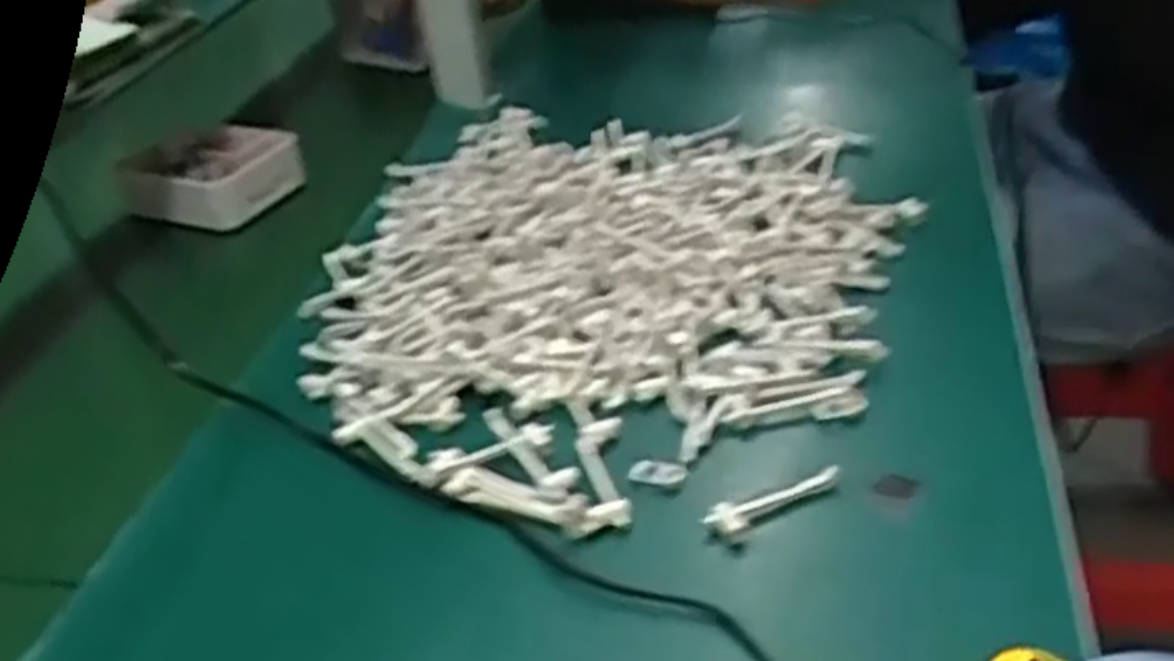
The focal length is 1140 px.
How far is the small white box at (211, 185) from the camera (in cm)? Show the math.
Endpoints: (124, 203), (303, 159)
Actual size ≈ 14.7 cm
Size in the image = √((303 - 124)² + (203 - 159)²) = 184 px
Depth = focal length × actual size / size in the image = 1140 × 14.7 / 184 = 91.1 cm
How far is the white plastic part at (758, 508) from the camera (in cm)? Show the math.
Endpoints: (707, 529), (838, 465)
Actual size ≈ 6.8 cm
Size in the image = √((838 - 707)² + (529 - 465)²) = 146 px
Depth = focal length × actual size / size in the image = 1140 × 6.8 / 146 = 53.1 cm
